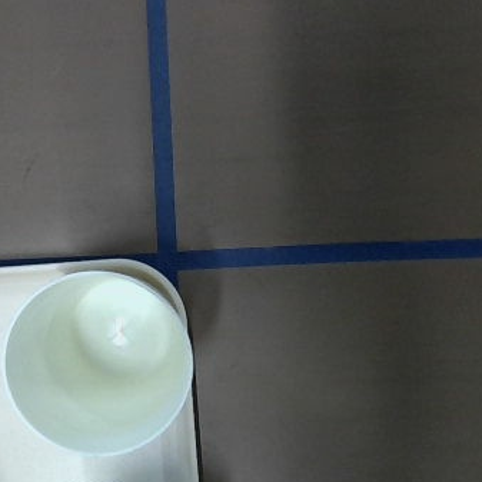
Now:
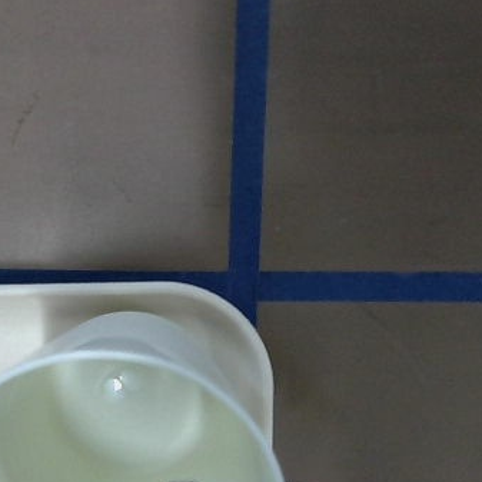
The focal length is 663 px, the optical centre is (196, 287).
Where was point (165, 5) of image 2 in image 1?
[108, 97]
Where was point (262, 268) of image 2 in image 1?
[178, 249]
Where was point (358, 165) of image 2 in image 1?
[231, 182]
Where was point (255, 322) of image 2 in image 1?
[175, 282]
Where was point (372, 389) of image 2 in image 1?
[254, 323]
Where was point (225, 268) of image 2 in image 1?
[155, 250]
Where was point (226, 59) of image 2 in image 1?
[146, 125]
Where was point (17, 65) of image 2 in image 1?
[25, 137]
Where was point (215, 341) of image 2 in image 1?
[151, 295]
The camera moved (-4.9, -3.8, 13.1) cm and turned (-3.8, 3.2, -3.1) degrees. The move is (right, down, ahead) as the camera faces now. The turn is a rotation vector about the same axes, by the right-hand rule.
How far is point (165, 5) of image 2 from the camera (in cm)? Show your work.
Same point in image 1: (108, 97)
Lens distortion: small
Corrected for the turn = (108, 97) rotated by (3.8, -3.2, 3.1) degrees = (80, 41)
Disparity in x = 80 - 165 = -85 px
Pixels from centre = 80 - 196 = -116 px
Depth = (focal length * move right - pixels from centre * move ahead) / disparity = (663 * (-4.9) - (-116) * 13.1) / (-85) = (-3248.7 - (-1519.6)) / (-85) = -1729.1 / (-85) = 20.3 cm
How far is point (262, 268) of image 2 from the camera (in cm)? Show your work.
Same point in image 1: (178, 249)
Lens distortion: small
Corrected for the turn = (178, 249) rotated by (3.8, -3.2, 3.1) degrees = (144, 203)
Disparity in x = 144 - 262 = -118 px
Pixels from centre = 144 - 196 = -52 px
Depth = (focal length * move right - pixels from centre * move ahead) / disparity = (663 * (-4.9) - (-52) * 13.1) / (-118) = (-3248.7 - (-681.2)) / (-118) = -2567.5 / (-118) = 21.8 cm
